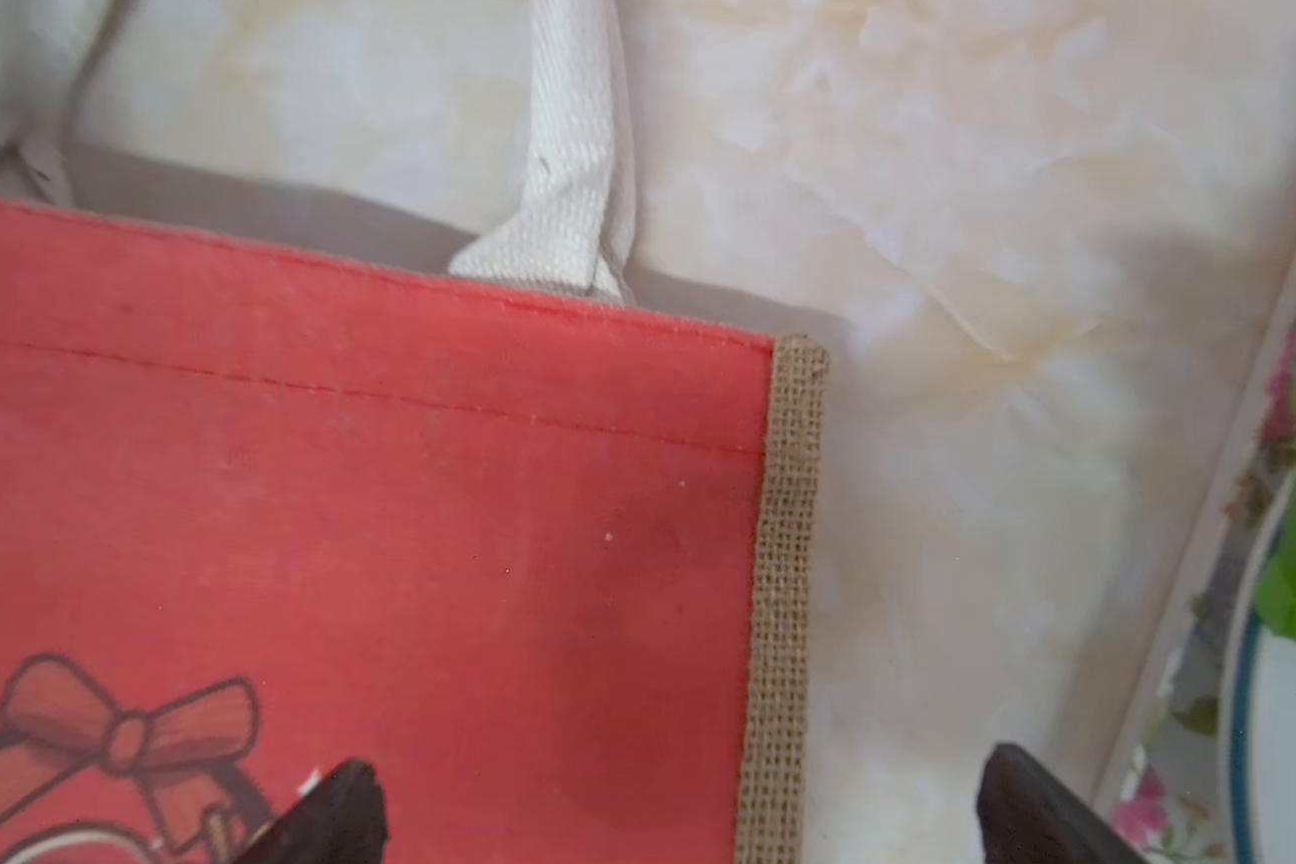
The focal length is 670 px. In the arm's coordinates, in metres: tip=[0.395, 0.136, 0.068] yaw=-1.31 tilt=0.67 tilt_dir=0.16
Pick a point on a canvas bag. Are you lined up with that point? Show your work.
Canvas bag: at (203, 516)
Spot straight below the gripper: (671, 729)
Gap right in the picture: about -0.088 m
Gap up in the picture: about 0.038 m
Picture right, in the arm's axes = (cos(yaw), sin(yaw)) = (cos(-1.31), sin(-1.31)) = (0.258, -0.966)
Picture up, in the arm's axes = (-sin(yaw), cos(yaw)) = (0.966, 0.258)
Move = gap right * picture right + gap up * picture up = -0.088 * (0.258, -0.966) + 0.038 * (0.966, 0.258) = (0.014, 0.095) m
New position = tip + move = (0.395, 0.136) + (0.014, 0.095) = (0.409, 0.231) m
Distance to move = sqrt(0.014^2 + 0.095^2) = 0.096 m
Lined up (within 0.02 m)? 0.096 >= 0.02, so no
